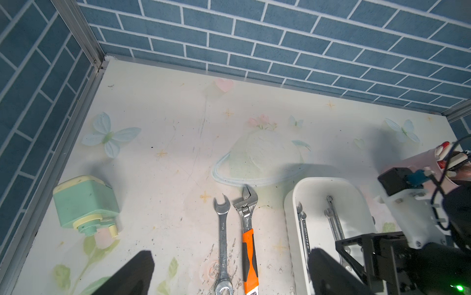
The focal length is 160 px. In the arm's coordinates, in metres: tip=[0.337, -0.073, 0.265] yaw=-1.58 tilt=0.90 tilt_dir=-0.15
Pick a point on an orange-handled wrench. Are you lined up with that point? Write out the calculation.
Orange-handled wrench: at (246, 206)
Where the gripper would land if it went straight down: (207, 239)
Offset right in the picture ≈ 0.078 m
Offset up in the picture ≈ 0.060 m
Picture right, in the arm's axes = (cos(yaw), sin(yaw)) = (cos(-1.58), sin(-1.58)) = (-0.009, -1.000)
Picture up, in the arm's axes = (-sin(yaw), cos(yaw)) = (1.000, -0.009)
Move = offset right × picture right + offset up × picture up = 0.078 × (-0.009, -1.000) + 0.060 × (1.000, -0.009) = (0.059, -0.079) m
Target = tip + move = (0.337, -0.073) + (0.059, -0.079) = (0.396, -0.152) m
Length of the move = √(0.059² + (-0.079)²) = 0.099 m
Lined up (within 0.02 m)? 0.099 ≥ 0.02, so no
